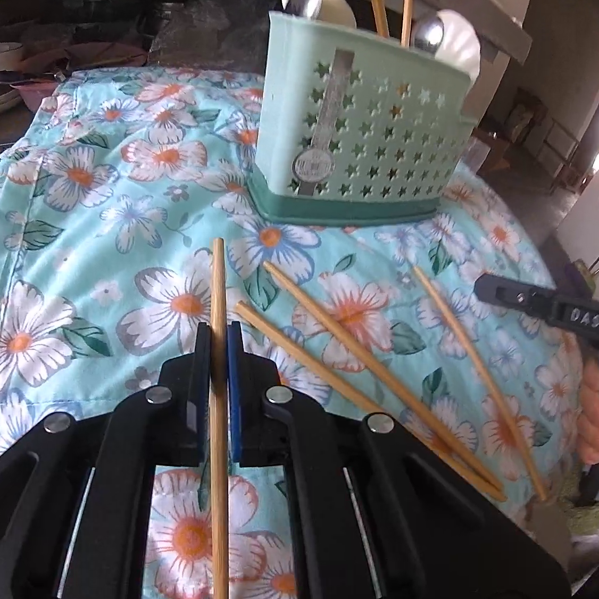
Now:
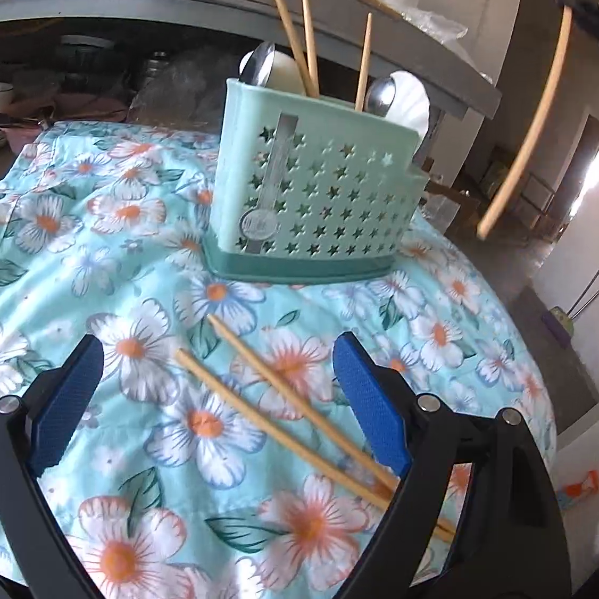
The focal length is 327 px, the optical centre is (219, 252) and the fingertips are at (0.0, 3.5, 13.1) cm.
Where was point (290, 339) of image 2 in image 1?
[348, 286]
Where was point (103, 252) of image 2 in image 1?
[146, 202]
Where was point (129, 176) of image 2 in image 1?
[162, 119]
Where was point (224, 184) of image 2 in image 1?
[274, 123]
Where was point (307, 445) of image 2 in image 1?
[371, 399]
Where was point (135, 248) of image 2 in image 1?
[180, 194]
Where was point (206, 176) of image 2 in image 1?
[244, 115]
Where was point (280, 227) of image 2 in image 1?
[334, 168]
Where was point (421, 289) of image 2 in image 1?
[466, 234]
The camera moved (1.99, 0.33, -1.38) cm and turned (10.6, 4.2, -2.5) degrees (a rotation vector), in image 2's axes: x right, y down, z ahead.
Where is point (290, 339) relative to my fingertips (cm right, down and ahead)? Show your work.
Same point in image 1: (348, 286)
Lens distortion: too large to triangulate
Estimated depth ≈ 21.4 cm
Right of the camera ≈ 4.8 cm
Down from the camera ≈ 6.0 cm
Offset = (right, down, depth) − fingertips = (4.8, 6.0, 21.4) − (0.0, 3.5, 13.1) = (4.8, 2.5, 8.3) cm
Between the fingers? no
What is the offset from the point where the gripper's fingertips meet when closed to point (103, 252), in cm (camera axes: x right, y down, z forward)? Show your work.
Same point in image 1: (146, 202)
Lens distortion: too large to triangulate
Estimated depth ≈ 22.6 cm
Right of the camera ≈ -8.4 cm
Down from the camera ≈ 0.0 cm
Offset = (right, down, depth) − fingertips = (-8.4, 0.0, 22.6) − (0.0, 3.5, 13.1) = (-8.4, -3.5, 9.5) cm
Between the fingers? no
